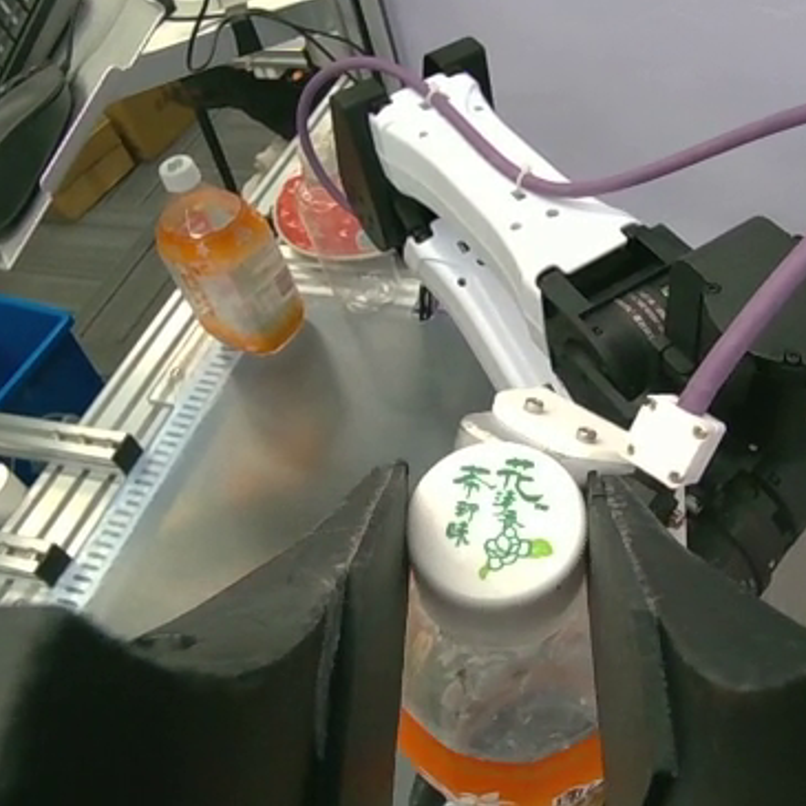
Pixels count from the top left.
A cursor meant for the white cap @ (495, 508) was placed on the orange-drink bottle @ (219, 252) by mistake. Which direction, as seen in this photo, corrects it: left or right? right
Which way would a fan aimed from the white cap @ (495, 508) at the orange-drink bottle @ (219, 252) push the air, left or right as seen by the camera? left
Scrolling through this picture from its upper end, which of the white cap @ (495, 508) or the orange-drink bottle @ (219, 252) do you come across first? the orange-drink bottle
